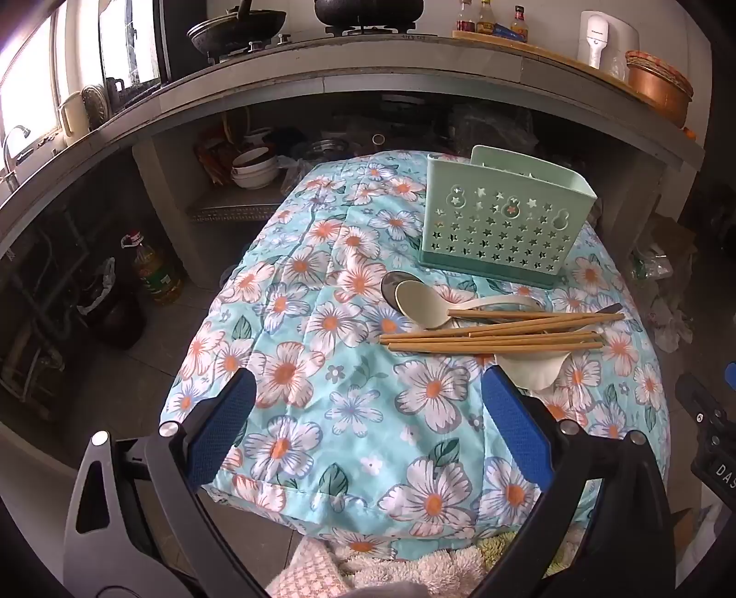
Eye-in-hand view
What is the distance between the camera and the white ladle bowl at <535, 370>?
~24.1 cm
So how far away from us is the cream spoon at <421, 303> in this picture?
~28.7 cm
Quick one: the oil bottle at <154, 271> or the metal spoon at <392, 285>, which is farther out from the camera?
the oil bottle
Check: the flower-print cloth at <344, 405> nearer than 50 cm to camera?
yes
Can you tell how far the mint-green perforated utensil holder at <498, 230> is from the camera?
~28.3 cm
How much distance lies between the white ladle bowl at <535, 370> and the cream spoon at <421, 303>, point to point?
~14.0 cm
